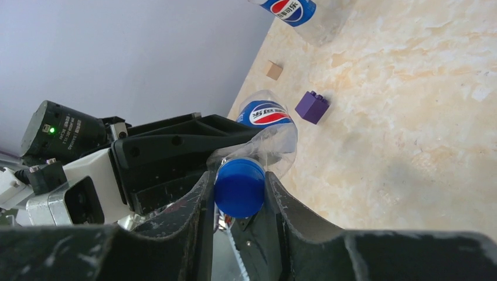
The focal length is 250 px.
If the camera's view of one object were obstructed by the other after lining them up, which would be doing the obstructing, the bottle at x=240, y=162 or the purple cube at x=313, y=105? the bottle
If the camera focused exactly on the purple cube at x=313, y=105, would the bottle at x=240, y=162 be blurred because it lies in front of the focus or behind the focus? in front of the focus
